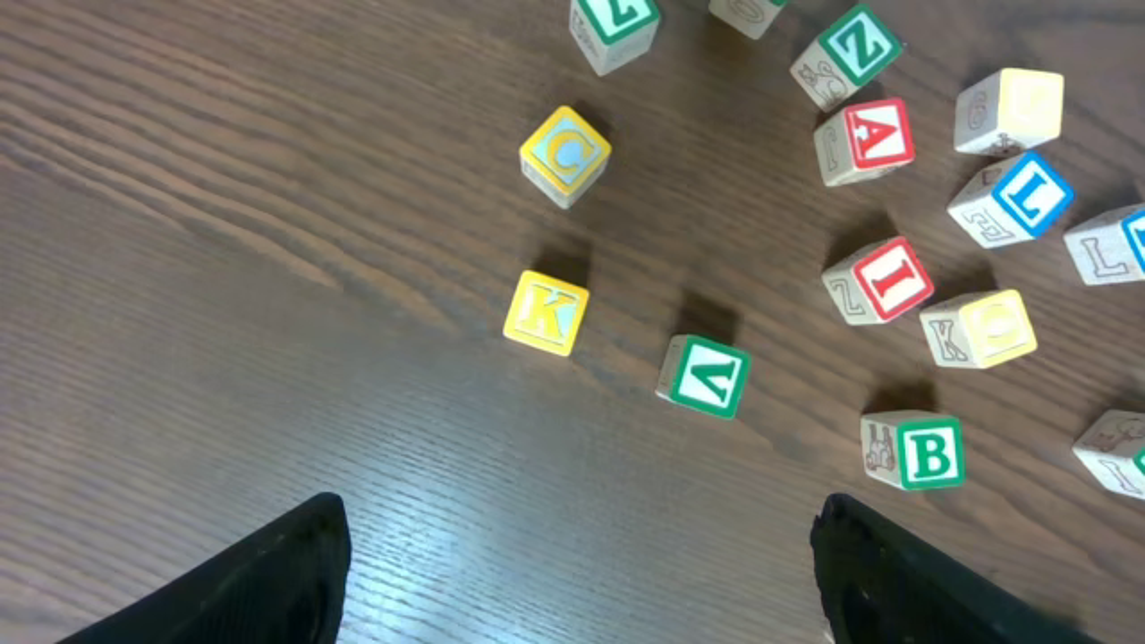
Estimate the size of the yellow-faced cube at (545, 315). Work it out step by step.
True span ≈ 3.0 cm
Edges: (535, 347), (557, 279)
Apparent span = √((557 - 535)² + (347 - 279)²) = 71 px
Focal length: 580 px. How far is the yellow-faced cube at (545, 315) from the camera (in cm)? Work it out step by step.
Depth = focal length × true span / apparent span = 580 × 3.0 / 71 = 24.5 cm
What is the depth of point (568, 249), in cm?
28.0
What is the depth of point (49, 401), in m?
0.264
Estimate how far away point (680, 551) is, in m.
0.278
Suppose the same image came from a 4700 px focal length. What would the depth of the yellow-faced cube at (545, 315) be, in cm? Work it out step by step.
Depth = focal length × true span / apparent span = 4700 × 3.0 / 71 = 198.6 cm
